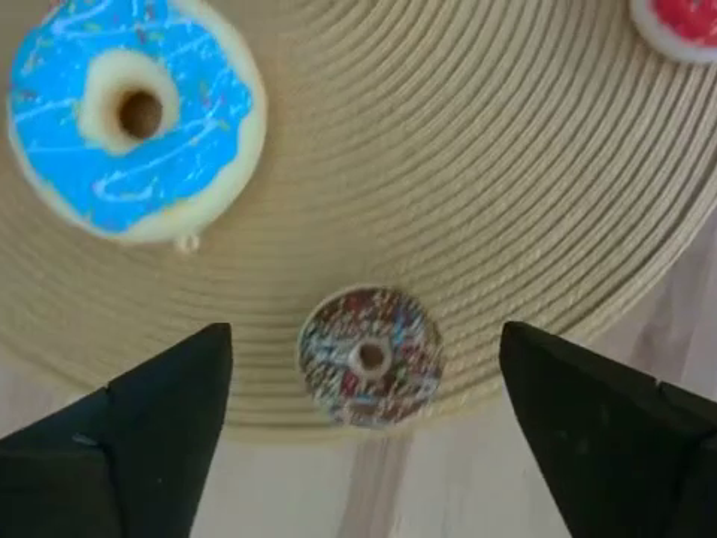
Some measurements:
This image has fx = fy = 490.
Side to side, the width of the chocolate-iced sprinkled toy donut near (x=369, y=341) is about 45 mm.
